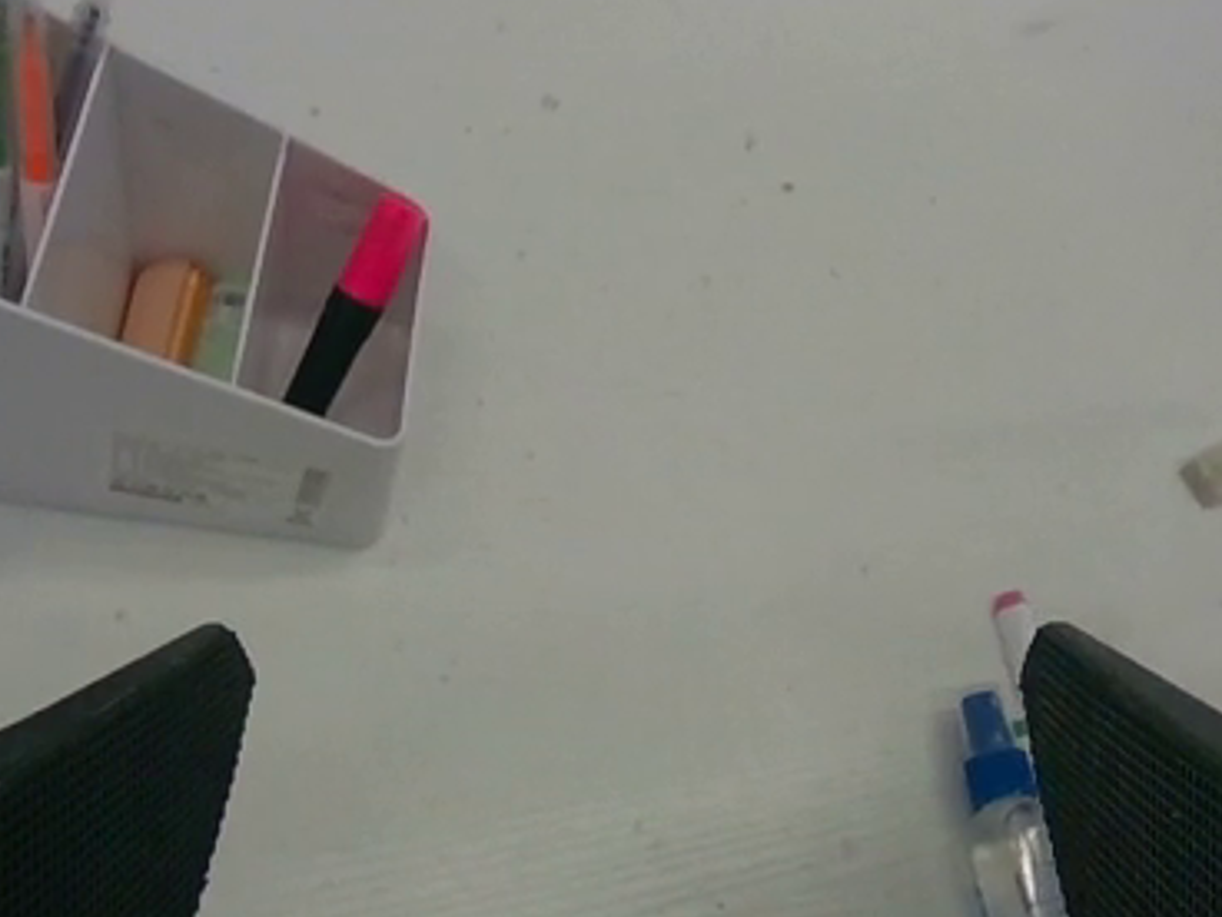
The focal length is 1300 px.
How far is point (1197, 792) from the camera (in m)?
0.105
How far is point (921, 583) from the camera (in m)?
0.488
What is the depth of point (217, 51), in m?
0.514
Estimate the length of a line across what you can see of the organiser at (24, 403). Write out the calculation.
Actual span ~ 13.8 cm
Opposite edges: (13, 500), (214, 99)
Span in the image = sqrt((214 - 13)**2 + (500 - 99)**2) = 449 px
